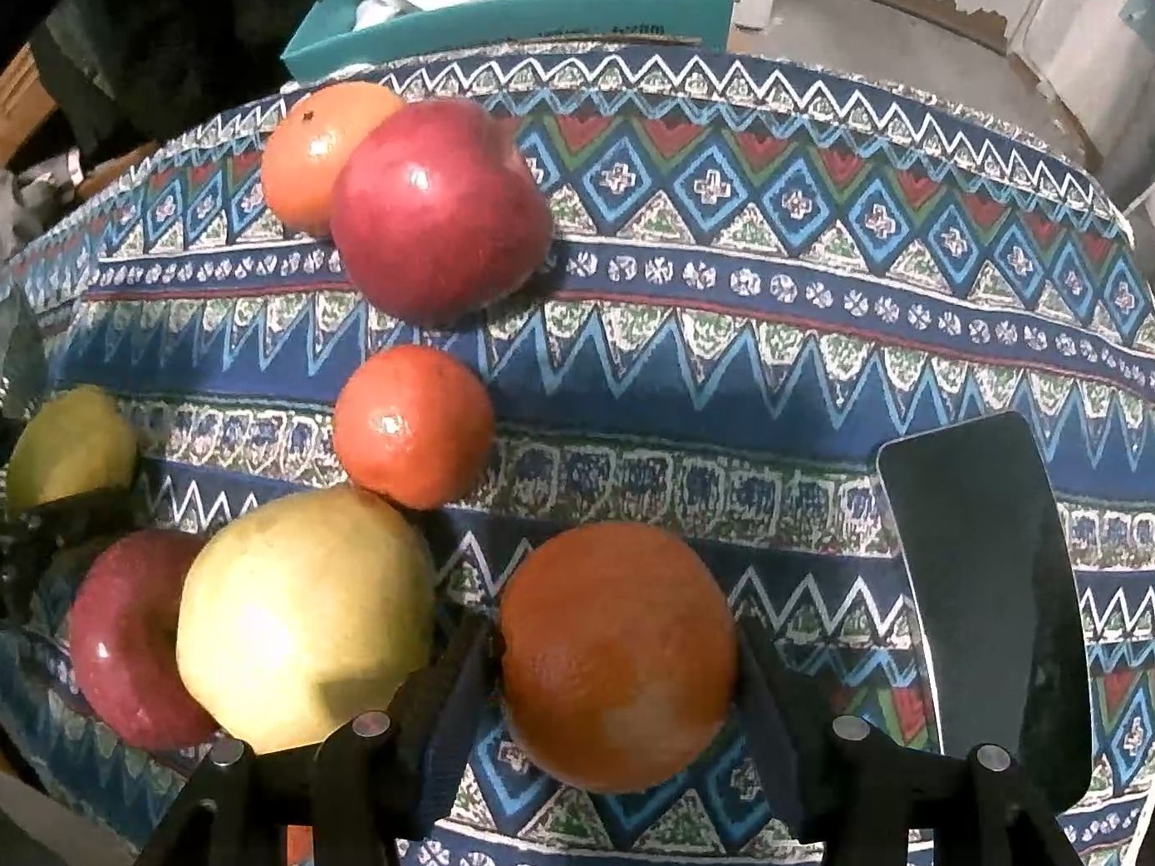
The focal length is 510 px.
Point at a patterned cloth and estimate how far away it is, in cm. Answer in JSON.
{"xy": [797, 268], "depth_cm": 16.6}
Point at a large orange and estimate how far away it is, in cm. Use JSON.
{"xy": [616, 624], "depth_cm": 9.4}
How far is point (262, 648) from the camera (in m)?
0.092
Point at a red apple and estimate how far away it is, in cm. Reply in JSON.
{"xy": [441, 215], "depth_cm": 11.1}
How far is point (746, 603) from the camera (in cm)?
15.0
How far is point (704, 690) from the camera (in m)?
0.094
